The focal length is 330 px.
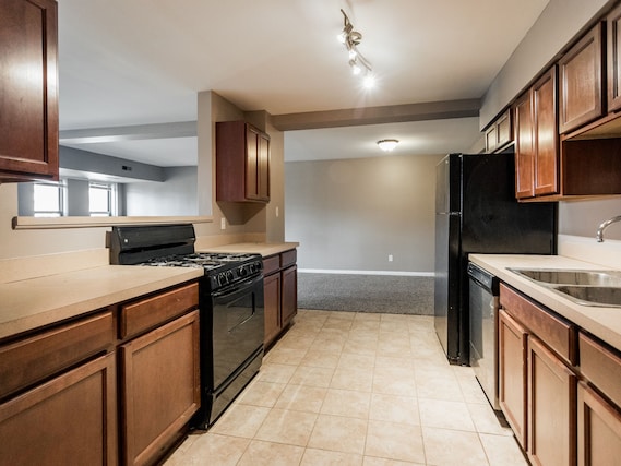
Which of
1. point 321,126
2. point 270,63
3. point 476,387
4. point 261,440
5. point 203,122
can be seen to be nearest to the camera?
point 261,440

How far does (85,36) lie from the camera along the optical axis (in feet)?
7.59

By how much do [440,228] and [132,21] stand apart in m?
2.70

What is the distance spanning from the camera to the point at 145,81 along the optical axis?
307 centimetres

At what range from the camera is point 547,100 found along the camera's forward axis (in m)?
1.85

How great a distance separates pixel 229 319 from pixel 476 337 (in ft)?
5.57

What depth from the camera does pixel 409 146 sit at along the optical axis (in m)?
5.75

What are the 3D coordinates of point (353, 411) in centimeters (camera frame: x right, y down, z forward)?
(26, 109, 200)

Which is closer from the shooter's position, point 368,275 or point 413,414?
point 413,414

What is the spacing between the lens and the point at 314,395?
7.22 ft

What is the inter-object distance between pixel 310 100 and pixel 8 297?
2972mm

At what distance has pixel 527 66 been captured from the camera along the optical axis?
211cm

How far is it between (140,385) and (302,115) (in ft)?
10.6

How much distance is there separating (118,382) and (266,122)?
3.10m

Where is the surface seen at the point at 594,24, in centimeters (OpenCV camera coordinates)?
(126, -93, 142)

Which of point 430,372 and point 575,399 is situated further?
point 430,372

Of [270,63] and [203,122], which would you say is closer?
[270,63]

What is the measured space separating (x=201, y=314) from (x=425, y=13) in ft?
7.29

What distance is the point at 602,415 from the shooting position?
918mm

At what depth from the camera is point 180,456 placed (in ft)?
5.50

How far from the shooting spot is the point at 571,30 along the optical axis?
1.56 m

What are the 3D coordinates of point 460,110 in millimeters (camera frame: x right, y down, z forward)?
(1561, -1271, 3390)

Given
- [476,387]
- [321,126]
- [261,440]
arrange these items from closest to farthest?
1. [261,440]
2. [476,387]
3. [321,126]
